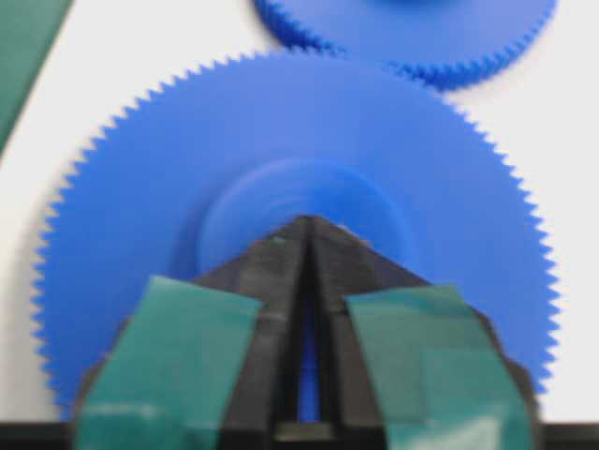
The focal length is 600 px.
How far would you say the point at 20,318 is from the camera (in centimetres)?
13.6

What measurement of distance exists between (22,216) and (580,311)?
0.138 m

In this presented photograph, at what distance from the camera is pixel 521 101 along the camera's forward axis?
0.161 metres

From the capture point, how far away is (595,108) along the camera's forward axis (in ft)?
0.534

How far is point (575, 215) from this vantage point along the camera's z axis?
0.504 feet

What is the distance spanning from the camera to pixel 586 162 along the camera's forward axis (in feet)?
0.519

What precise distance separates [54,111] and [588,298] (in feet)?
0.465

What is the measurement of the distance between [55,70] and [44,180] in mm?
30

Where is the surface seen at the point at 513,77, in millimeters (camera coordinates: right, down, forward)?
(62, -39, 163)

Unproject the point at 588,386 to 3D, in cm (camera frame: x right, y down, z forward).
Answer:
(7.2, 4.0, 14.2)

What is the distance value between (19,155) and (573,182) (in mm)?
142

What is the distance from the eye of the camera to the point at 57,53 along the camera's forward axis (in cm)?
15.4

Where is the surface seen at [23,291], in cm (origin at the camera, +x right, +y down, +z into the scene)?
(-6.1, 1.6, 13.8)

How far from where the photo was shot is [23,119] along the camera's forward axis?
14.9cm

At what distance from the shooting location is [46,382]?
0.436 ft

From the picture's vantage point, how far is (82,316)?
0.149 meters

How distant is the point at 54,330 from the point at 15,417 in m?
0.023

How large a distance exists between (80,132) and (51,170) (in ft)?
0.039
